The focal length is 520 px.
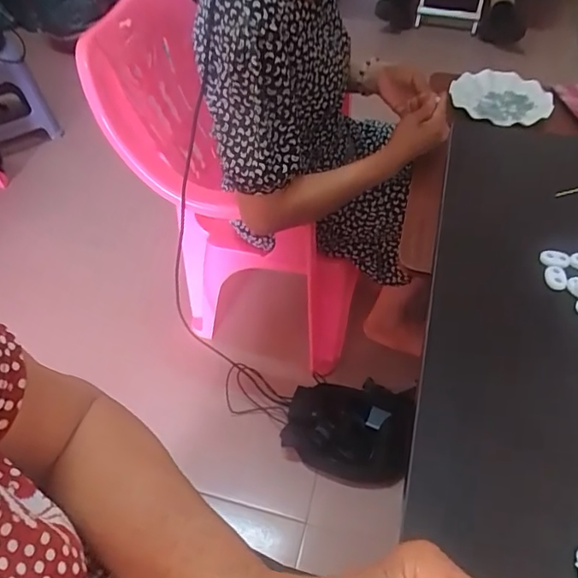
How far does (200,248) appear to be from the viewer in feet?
3.818

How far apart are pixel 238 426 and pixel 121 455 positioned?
88.3 centimetres

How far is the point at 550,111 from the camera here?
1.001 metres

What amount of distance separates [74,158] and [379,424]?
5.232ft

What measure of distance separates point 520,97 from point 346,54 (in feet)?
1.259

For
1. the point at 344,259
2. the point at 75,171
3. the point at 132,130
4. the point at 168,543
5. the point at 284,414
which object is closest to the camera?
the point at 168,543

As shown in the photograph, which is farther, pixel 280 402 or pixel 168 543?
pixel 280 402

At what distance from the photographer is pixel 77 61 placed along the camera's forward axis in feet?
2.712

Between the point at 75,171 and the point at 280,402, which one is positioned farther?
the point at 75,171

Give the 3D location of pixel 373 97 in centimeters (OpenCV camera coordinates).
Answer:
(16.4, -37.5, 100.6)

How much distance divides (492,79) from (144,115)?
2.320 feet

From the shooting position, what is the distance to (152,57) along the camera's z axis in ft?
3.461

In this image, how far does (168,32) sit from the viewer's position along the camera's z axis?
42.65 inches

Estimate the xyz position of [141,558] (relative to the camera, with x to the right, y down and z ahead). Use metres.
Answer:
(-0.074, 0.135, 0.257)

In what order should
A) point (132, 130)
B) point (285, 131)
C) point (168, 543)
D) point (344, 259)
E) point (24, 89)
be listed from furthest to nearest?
point (24, 89) → point (344, 259) → point (132, 130) → point (285, 131) → point (168, 543)

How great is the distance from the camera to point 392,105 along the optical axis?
95.2 centimetres

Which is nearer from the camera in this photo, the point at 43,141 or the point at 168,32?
the point at 168,32

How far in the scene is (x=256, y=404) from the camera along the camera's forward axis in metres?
1.164

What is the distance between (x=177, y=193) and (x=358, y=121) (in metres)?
0.502

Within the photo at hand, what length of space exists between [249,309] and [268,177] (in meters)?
0.486

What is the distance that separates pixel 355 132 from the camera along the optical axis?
1157 mm

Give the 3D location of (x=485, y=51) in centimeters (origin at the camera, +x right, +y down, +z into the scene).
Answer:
(96.4, -116.6, 253.2)

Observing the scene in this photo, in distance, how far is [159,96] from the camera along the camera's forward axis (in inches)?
41.60
